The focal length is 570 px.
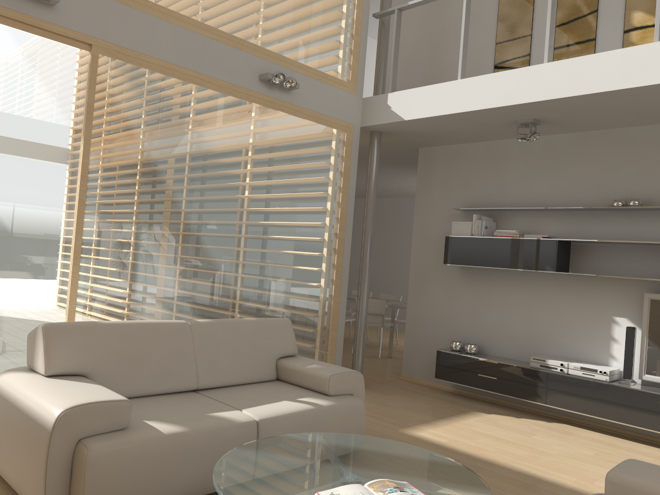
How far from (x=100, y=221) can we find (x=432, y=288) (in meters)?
3.74

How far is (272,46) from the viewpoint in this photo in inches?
199

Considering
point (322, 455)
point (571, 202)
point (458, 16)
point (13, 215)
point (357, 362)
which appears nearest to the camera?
point (322, 455)

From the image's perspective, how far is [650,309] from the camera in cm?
480

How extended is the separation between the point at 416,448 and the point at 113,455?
4.79ft

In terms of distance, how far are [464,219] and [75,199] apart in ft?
13.0

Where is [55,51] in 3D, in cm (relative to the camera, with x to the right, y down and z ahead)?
(-182, -130, 379)

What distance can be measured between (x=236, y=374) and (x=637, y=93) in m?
3.50

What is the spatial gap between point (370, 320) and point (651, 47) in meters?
5.04

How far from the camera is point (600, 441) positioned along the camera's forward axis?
15.3ft

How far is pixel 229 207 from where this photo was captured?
189 inches

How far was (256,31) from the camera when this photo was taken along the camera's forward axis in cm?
491

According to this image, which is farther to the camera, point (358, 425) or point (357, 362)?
point (357, 362)

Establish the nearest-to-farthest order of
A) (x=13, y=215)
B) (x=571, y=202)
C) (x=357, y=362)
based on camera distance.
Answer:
(x=13, y=215) < (x=571, y=202) < (x=357, y=362)

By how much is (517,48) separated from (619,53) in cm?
188

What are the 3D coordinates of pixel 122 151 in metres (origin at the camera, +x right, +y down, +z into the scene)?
(-1.49, -0.69, 4.11)

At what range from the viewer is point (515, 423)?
502 cm

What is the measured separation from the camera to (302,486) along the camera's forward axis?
2328 mm

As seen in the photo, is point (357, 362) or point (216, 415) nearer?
point (216, 415)

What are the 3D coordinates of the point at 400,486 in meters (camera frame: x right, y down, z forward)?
(0.29, 0.98, 2.35)

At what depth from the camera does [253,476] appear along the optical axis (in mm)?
2395

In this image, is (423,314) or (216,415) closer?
(216,415)

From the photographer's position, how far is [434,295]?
6.42 metres
